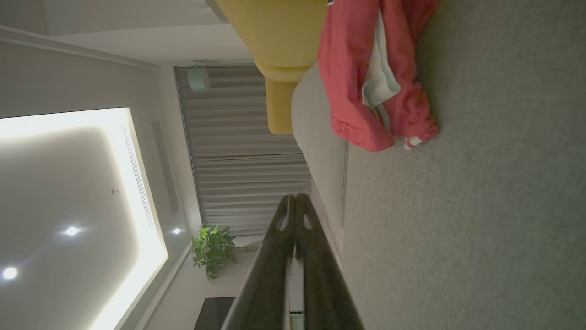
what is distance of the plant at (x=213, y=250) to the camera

334.8 cm.

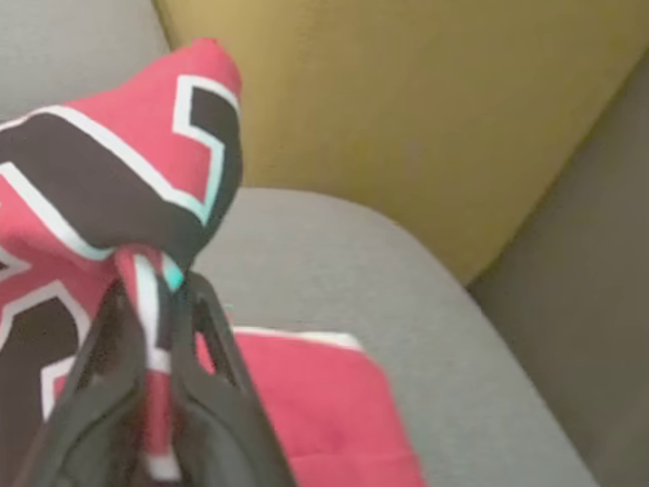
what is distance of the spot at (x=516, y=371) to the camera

37.2 cm.

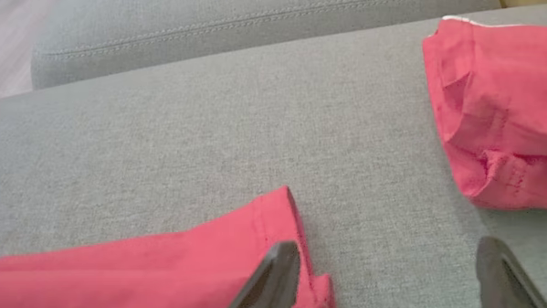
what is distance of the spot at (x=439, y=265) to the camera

17.1 cm.

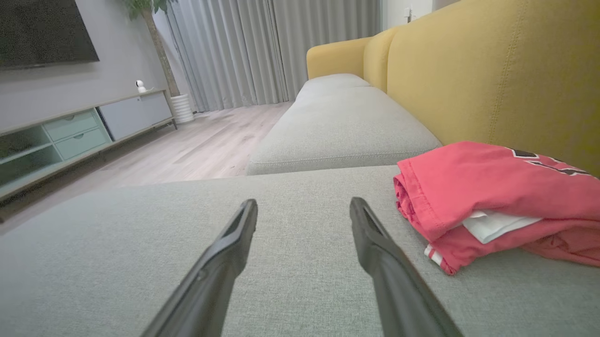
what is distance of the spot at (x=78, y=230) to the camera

36.8 cm.

